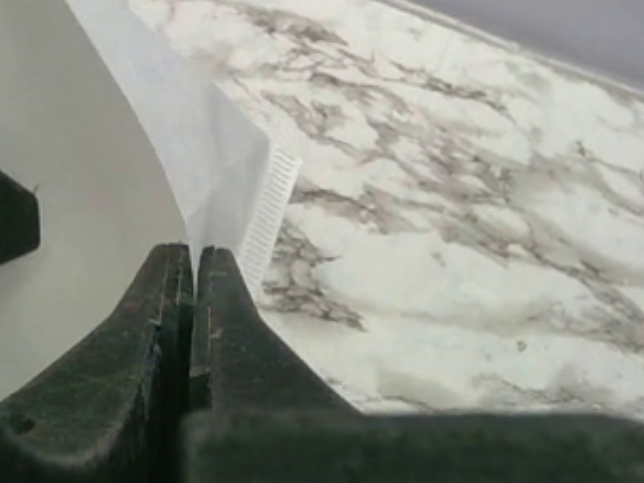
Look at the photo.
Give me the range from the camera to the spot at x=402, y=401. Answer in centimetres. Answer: 53.3 cm.
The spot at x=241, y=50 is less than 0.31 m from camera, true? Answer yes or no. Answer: No.
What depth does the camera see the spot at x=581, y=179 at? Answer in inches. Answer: 26.4 in.
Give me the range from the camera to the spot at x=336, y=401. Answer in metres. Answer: 0.083 m.
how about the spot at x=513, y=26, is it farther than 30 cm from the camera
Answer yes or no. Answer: Yes.
